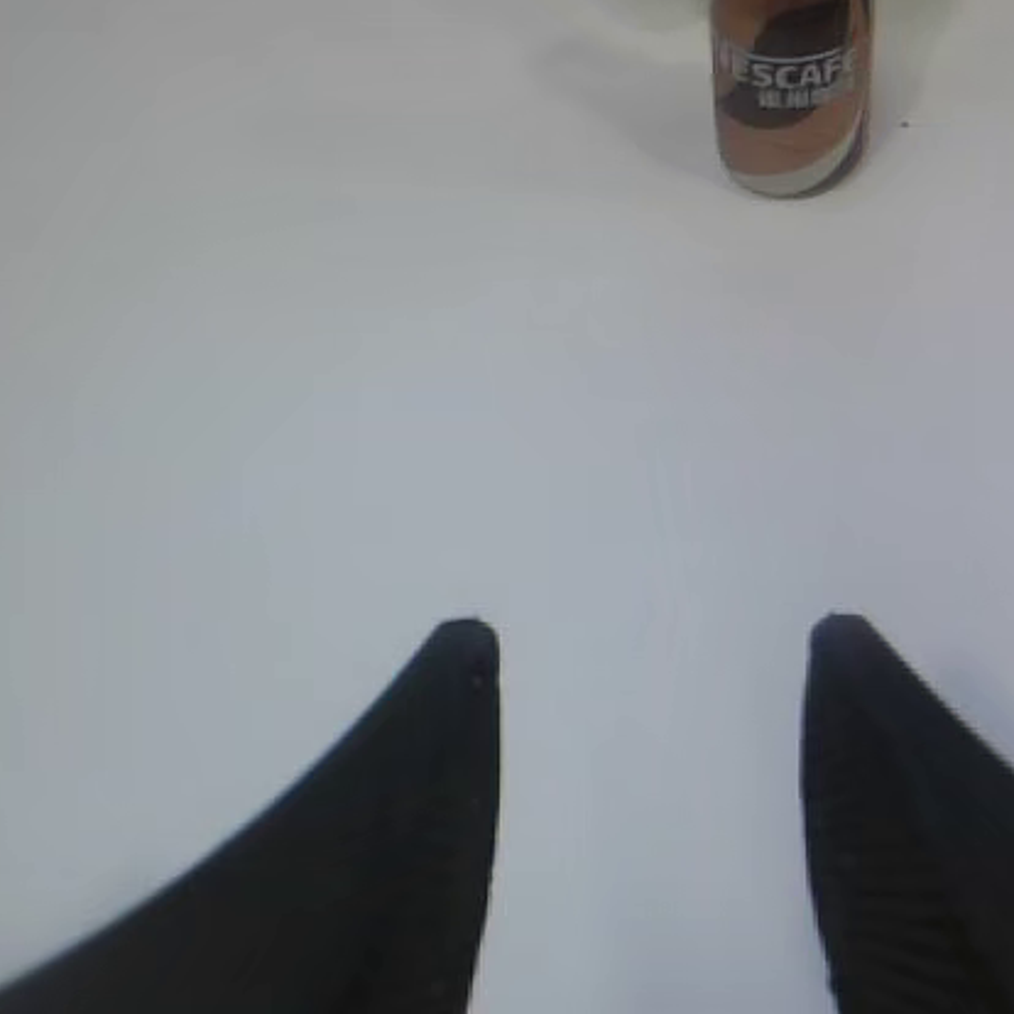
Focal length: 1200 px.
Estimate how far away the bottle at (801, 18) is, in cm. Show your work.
Physical span ≈ 5.3 cm
Endpoints: (711, 18), (870, 18)
Span in pixels = 870 - 711 = 159 px
Distance = focal length * physical span / span in pixels = 1200 * 5.3 / 159 = 40.0 cm
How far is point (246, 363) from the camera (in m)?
0.437
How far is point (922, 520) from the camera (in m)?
0.370
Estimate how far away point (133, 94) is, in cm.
53.8
